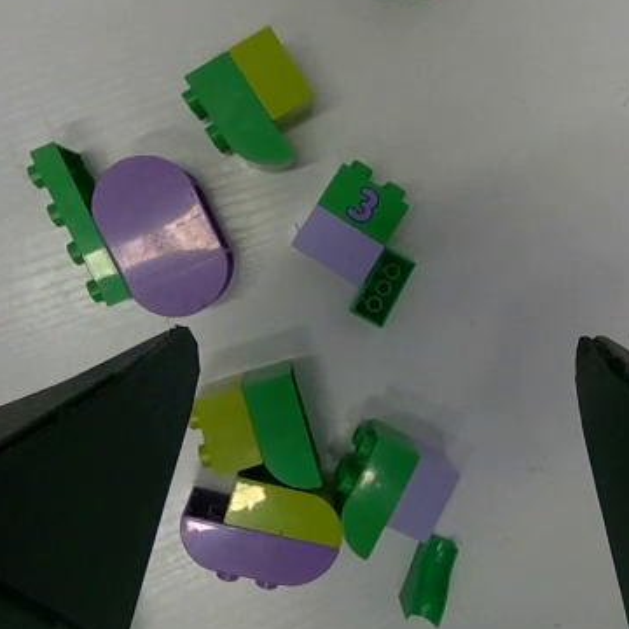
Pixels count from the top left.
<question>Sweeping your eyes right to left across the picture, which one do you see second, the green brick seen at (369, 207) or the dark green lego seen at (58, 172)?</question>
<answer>the dark green lego</answer>
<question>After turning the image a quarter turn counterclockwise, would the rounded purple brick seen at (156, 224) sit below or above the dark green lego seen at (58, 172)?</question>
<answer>above</answer>
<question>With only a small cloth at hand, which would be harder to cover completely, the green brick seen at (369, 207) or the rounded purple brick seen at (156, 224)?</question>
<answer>the rounded purple brick</answer>
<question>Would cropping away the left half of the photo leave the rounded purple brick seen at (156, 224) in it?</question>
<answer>no</answer>
